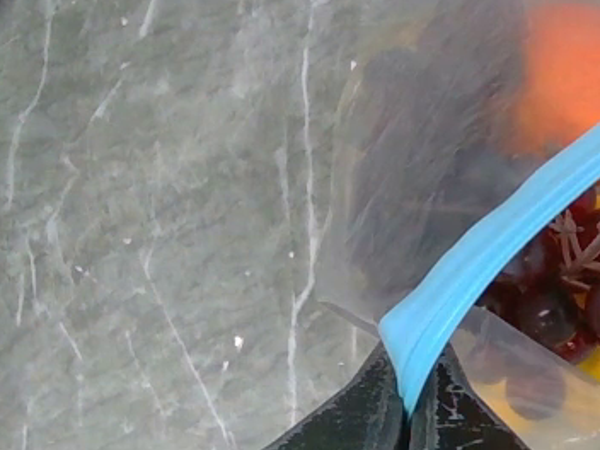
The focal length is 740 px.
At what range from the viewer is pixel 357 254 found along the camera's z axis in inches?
13.79

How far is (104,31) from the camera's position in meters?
0.38

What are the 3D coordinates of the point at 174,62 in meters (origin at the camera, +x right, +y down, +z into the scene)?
(-0.057, -0.078, 0.374)

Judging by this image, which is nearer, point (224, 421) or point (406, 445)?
point (406, 445)

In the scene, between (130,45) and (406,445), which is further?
(130,45)

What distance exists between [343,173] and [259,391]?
0.11 m

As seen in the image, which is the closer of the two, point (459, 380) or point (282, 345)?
point (459, 380)

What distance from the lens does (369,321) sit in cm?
35.2

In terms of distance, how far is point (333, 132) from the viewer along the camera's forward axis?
0.36 metres

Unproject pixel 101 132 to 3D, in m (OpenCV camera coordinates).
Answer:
(-0.092, -0.044, 0.379)

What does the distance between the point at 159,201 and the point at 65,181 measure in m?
0.04

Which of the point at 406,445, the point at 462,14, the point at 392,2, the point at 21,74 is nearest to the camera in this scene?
the point at 406,445

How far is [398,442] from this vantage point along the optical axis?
88 millimetres

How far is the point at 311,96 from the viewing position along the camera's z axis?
1.195 feet

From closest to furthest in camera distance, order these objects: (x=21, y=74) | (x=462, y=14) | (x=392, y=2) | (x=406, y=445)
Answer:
1. (x=406, y=445)
2. (x=462, y=14)
3. (x=392, y=2)
4. (x=21, y=74)

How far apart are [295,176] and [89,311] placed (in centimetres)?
11.8

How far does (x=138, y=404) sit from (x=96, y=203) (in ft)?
0.33

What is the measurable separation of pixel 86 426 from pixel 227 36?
0.20 m

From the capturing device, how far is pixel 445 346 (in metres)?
0.11

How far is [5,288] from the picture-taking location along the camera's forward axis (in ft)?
1.26

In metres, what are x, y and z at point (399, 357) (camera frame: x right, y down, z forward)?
(0.015, 0.020, 0.111)

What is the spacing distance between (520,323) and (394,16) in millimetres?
196

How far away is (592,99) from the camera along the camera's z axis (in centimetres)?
24.6
